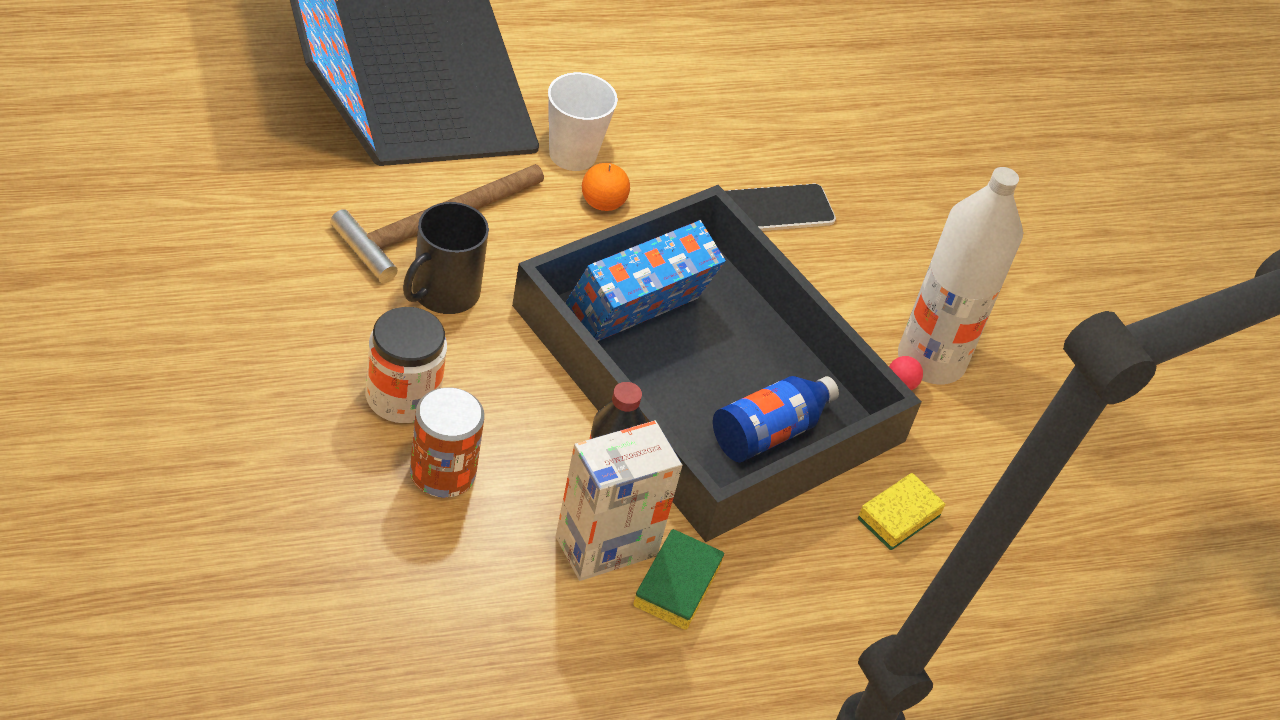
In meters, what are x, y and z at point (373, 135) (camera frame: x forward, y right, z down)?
(2.472, -0.342, -0.288)

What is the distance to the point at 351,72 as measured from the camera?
2.511 m

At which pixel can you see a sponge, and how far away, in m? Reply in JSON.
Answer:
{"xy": [901, 511], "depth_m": 2.182}

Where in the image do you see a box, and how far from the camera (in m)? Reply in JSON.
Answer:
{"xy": [645, 280], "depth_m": 2.250}

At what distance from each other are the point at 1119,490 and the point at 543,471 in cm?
68.9

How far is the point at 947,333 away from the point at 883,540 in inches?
10.81

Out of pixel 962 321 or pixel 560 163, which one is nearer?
pixel 962 321

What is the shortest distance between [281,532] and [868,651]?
0.640 m

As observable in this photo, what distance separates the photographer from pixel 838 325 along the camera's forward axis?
2289 mm

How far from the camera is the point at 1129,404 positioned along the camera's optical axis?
7.811ft

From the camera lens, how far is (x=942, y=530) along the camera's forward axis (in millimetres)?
2206

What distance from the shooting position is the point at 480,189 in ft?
7.933

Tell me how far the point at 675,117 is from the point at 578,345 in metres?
0.503

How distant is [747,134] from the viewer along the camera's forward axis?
2.601 metres

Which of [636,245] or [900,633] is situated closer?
[900,633]

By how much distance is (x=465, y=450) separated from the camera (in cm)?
207.0

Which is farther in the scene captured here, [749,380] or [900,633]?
[749,380]

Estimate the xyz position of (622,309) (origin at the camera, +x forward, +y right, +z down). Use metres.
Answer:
(2.246, -0.020, -0.059)

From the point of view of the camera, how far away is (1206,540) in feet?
7.402
